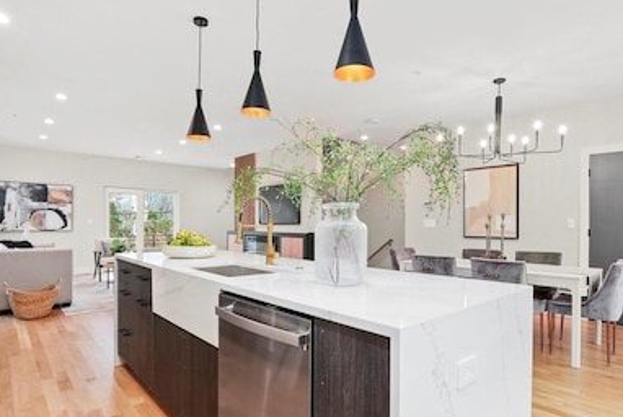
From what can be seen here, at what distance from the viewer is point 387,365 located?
991mm

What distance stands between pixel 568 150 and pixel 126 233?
8.97 metres

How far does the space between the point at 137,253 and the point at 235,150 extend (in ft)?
16.9

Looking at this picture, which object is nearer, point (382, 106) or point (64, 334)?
point (64, 334)

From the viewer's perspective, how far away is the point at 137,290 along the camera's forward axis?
9.04 ft

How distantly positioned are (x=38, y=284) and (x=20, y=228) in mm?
4039

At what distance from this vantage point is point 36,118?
6.03 meters

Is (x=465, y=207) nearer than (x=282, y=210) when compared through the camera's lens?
Yes

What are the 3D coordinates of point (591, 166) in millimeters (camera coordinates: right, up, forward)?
(3187, 462, 4571)

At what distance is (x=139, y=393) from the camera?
8.80ft

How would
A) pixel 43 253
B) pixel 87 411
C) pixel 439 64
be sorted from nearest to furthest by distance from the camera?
pixel 87 411 < pixel 439 64 < pixel 43 253

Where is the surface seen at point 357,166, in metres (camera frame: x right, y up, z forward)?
(0.20, 0.17, 1.71)

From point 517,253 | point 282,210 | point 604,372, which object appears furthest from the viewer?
point 282,210

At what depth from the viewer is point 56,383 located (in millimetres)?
2857

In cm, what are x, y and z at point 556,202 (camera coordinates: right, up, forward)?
(295, 6, 482)

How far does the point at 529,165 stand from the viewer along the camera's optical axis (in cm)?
506

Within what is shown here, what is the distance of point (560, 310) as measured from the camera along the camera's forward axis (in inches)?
137

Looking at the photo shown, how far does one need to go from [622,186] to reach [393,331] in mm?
4651

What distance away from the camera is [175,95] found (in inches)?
191

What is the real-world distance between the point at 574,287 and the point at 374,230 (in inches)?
224

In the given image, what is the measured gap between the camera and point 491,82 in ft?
13.3

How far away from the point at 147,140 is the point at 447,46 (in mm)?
5740

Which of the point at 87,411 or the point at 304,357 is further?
the point at 87,411
